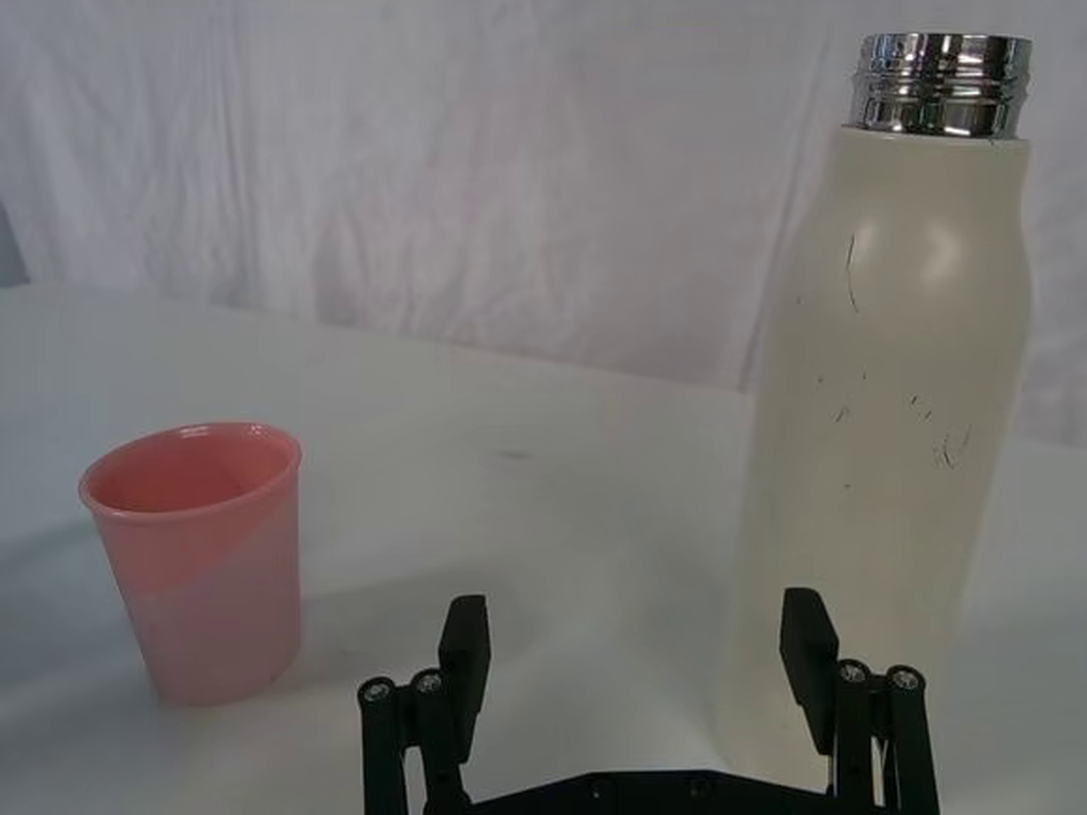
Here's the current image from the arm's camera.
**Question:** the cup lid how wide
Report lengths in cm. A rough figure will do.
**Answer:** 2 cm

**Question:** How long is the cup lid in reality (cm)? A rough figure will do.
**Answer:** 4 cm

**Question:** Distance of the cup lid from the lens (cm)? A rough figure will do.
**Answer:** 17 cm

